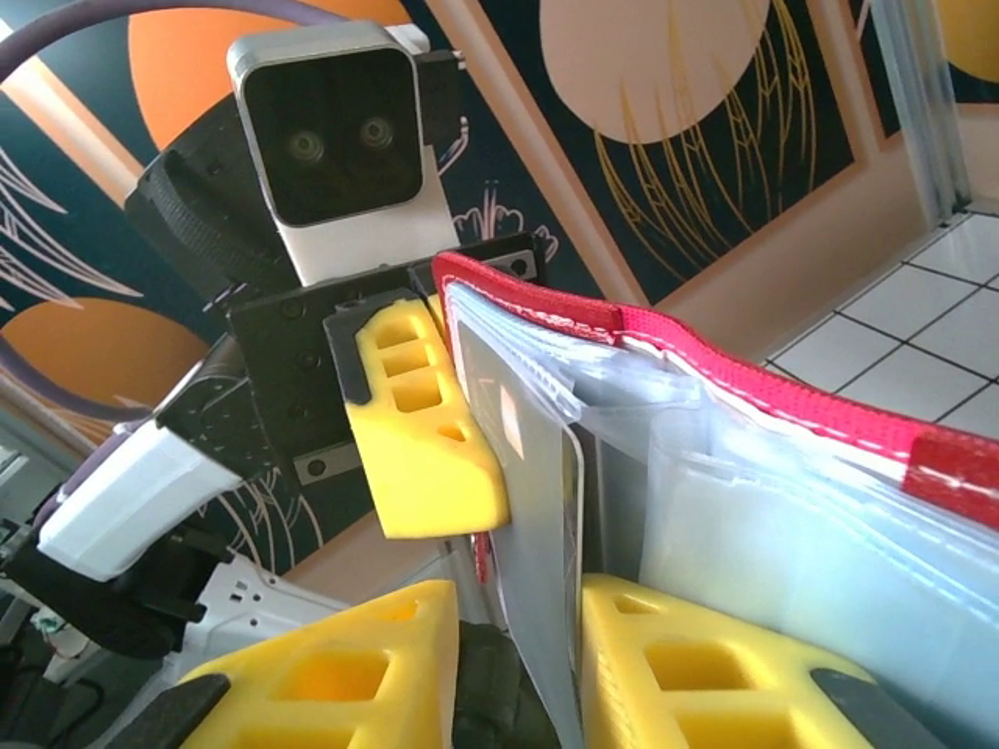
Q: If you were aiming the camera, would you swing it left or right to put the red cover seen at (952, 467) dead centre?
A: right
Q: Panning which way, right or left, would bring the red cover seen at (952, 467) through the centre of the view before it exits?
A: right
